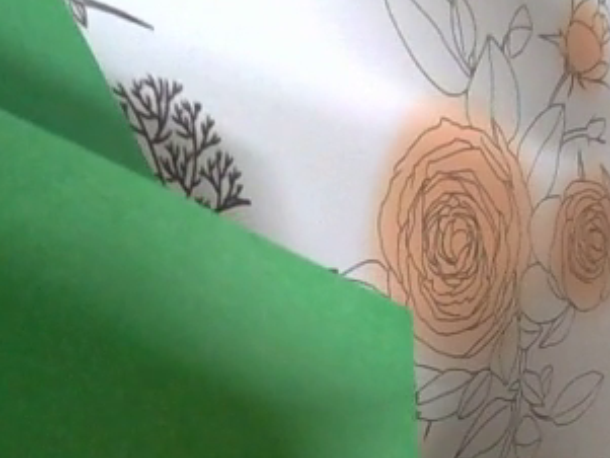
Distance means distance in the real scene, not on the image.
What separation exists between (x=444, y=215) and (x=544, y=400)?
0.149 feet

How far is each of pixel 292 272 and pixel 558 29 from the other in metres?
0.094

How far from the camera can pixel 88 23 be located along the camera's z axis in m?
0.089

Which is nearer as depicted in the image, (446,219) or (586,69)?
(446,219)

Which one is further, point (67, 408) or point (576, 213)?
point (576, 213)

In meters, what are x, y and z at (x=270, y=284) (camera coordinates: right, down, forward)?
(-0.004, 0.006, 0.082)

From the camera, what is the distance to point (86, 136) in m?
0.087

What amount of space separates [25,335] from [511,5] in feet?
0.338

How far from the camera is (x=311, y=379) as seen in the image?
0.088 metres

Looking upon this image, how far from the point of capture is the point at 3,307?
0.076 metres

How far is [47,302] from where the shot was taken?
0.077 metres

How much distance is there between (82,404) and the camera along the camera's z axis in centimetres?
8.2

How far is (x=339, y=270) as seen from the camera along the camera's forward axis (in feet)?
0.369

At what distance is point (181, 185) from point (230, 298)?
2.1 centimetres

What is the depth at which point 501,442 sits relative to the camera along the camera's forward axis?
13.8 centimetres

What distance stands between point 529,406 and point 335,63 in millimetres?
74

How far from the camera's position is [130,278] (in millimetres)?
76

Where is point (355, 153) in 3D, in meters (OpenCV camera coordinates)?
(0.007, -0.011, 0.115)

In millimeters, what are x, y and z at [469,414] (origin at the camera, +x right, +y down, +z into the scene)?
(28, 32, 132)

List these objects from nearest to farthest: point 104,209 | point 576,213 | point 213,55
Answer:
point 104,209
point 213,55
point 576,213

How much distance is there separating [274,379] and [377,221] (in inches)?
1.53

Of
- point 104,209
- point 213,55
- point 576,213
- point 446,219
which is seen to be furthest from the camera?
point 576,213
